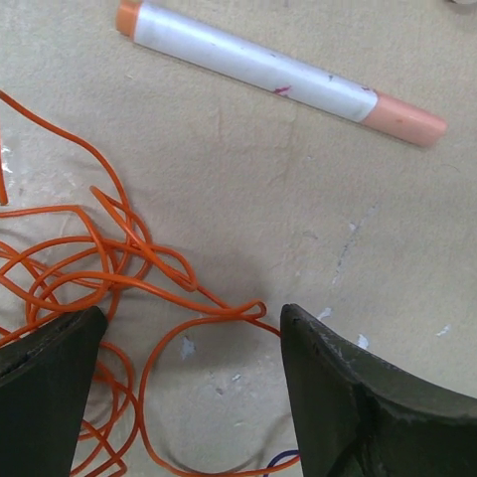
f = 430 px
Q1. Sighting down the gripper, is the pink cap within 0.04 metres of that line? (yes/no)
A1. No.

Q2. Tell me how much farther the gripper must advance to line up with the pink cap. (Unit: metres)
A2. 0.055 metres.

